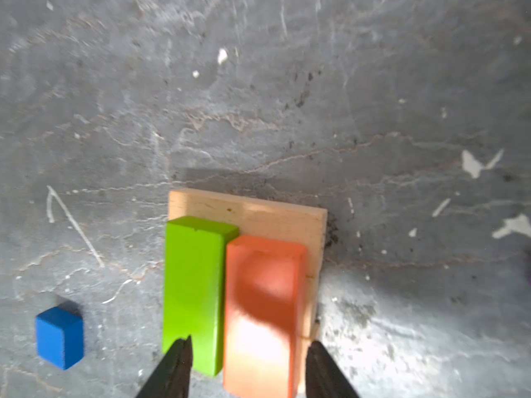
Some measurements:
In the gripper frame, how far must I translate up or down so I'm aligned with the green block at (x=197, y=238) (cm)? No need to be exact. Write numbers in words.

up: two centimetres

How far is the green block displaced sideways from the gripper fingers (cm)? No need to be exact. Write numbers in words.

left: two centimetres

How much further along its pointing direction must the tool tip go to reach the level of the green block (cm)? No need to be exact. Write numbers in words.

three centimetres

